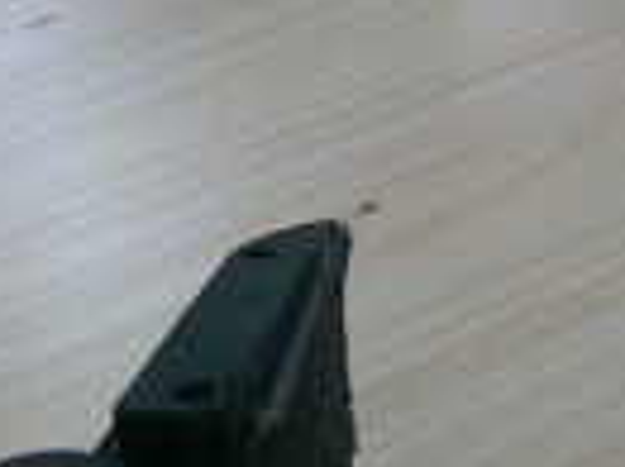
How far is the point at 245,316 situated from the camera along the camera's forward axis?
8.5 centimetres

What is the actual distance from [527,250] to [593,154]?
0.107 ft

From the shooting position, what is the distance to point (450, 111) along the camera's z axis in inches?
9.06

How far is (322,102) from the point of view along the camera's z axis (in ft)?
0.796

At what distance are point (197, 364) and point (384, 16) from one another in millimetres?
206

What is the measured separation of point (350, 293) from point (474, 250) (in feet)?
0.080

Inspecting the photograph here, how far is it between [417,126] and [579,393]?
0.085 meters

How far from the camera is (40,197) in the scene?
0.232 metres

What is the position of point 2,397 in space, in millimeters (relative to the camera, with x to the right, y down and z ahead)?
(-50, 27, 186)

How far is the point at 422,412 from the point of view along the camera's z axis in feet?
0.540

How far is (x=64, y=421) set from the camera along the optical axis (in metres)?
0.179

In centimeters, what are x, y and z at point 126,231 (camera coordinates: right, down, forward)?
(-3.5, -0.1, 21.6)

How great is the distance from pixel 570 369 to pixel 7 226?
121mm

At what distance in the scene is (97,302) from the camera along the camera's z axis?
0.201 m

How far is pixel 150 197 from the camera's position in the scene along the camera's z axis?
0.225 m

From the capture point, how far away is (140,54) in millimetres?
274

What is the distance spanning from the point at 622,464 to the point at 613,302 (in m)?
0.035

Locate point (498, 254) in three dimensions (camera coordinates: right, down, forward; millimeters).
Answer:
(35, 4, 190)
